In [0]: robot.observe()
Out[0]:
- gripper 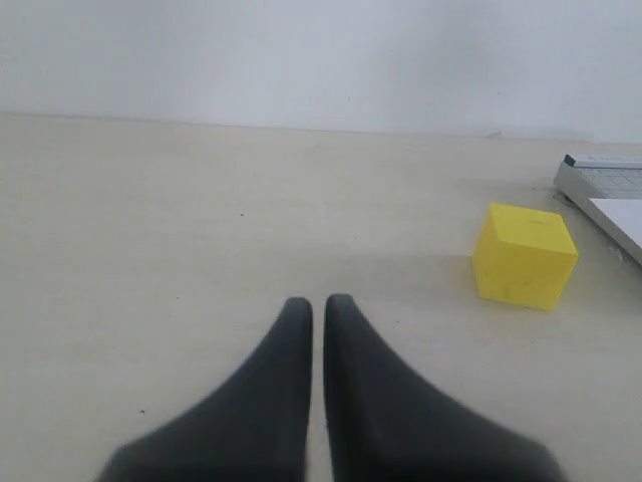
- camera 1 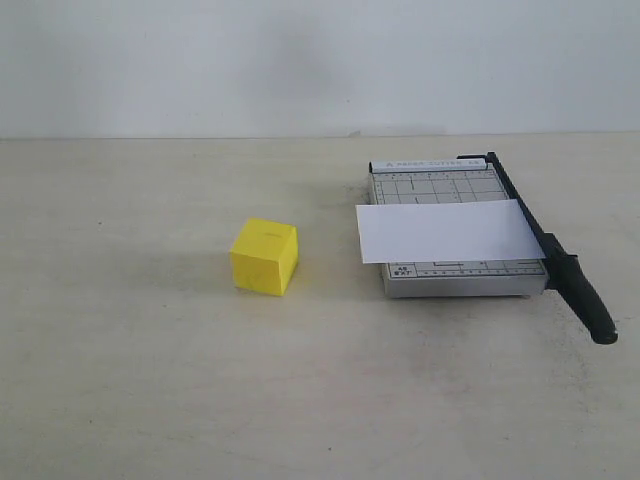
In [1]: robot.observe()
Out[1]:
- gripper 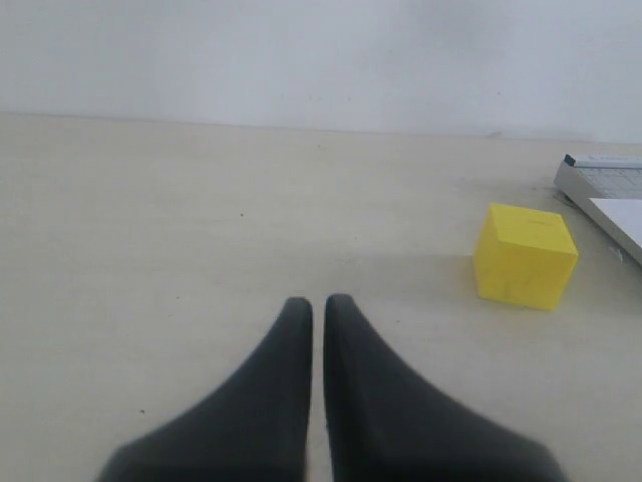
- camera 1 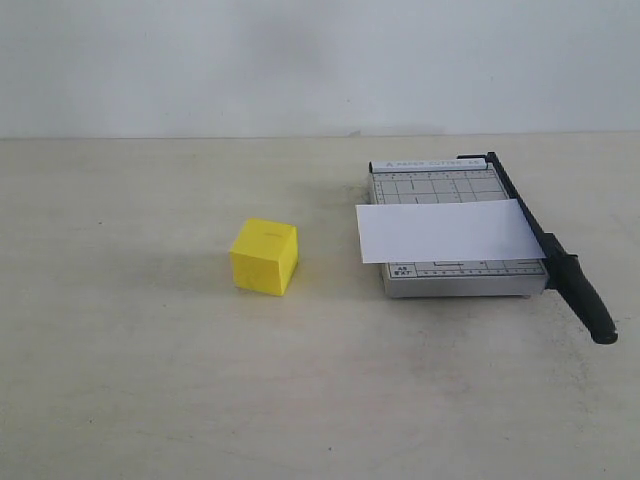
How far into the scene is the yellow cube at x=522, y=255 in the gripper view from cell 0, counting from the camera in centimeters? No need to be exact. Approximately 39 cm.
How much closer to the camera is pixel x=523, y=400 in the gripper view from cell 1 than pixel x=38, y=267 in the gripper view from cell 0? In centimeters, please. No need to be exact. 5 cm.
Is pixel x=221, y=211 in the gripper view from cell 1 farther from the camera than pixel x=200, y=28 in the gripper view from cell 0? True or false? False.
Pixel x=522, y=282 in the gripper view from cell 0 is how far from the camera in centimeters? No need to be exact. Approximately 40 cm.
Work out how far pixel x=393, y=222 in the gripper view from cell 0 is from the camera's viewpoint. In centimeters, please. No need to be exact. Approximately 51 cm.
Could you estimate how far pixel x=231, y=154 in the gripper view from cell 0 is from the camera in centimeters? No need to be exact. Approximately 59 cm.
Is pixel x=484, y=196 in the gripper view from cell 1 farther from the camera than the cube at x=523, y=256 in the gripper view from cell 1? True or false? True.
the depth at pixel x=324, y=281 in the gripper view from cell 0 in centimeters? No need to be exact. Approximately 42 cm.
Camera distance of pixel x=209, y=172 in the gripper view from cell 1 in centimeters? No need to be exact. Approximately 55 cm.
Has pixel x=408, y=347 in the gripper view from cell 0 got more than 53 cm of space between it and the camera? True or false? False.
